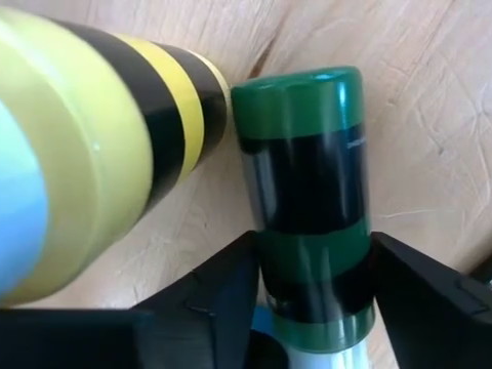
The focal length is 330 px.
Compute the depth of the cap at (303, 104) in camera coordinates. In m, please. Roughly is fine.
0.07

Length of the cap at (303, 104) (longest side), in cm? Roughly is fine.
3

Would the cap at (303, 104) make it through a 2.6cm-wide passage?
Yep.

